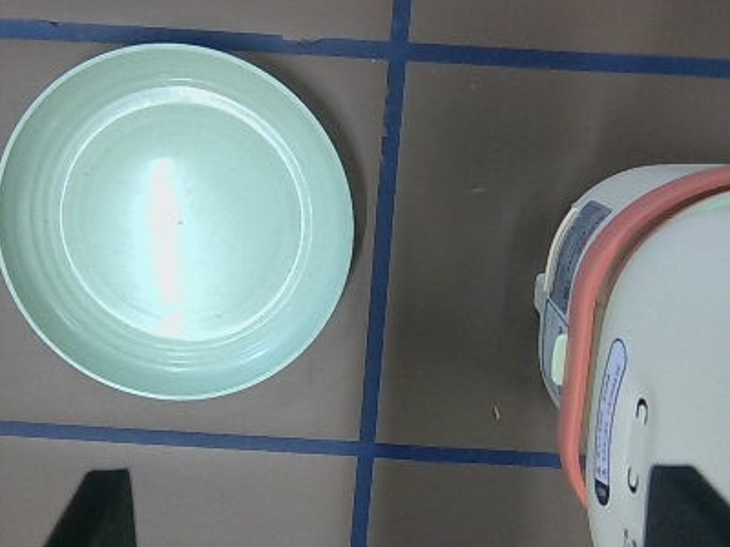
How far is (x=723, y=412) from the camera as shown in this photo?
26.2 centimetres

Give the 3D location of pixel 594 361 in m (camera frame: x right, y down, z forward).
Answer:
(0.091, 0.035, 0.344)

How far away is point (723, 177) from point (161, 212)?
0.297 m

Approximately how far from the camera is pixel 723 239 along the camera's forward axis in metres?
0.292

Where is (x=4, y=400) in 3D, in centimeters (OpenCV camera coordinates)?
(-21.8, 7.7, 50.1)

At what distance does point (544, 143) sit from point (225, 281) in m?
0.199

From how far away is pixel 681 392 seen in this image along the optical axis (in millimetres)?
281

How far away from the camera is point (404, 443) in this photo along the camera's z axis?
513 mm

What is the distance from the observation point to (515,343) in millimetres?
505

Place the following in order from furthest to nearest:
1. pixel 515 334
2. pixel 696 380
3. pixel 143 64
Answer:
pixel 515 334, pixel 143 64, pixel 696 380

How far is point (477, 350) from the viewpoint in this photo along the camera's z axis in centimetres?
50.5

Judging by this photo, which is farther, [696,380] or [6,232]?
[6,232]

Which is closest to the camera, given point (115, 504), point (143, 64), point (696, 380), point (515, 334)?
point (115, 504)

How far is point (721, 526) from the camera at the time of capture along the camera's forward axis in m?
0.121

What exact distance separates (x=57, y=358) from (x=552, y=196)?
0.306m

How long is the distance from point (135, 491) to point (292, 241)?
0.182 m

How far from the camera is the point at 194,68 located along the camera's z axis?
46.7 centimetres

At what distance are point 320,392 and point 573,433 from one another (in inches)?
7.56

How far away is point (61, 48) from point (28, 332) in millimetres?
167

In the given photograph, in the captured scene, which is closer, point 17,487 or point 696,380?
point 696,380

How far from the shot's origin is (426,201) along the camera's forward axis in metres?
0.490

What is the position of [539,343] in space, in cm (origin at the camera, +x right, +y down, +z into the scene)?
(10.1, 4.1, 49.7)
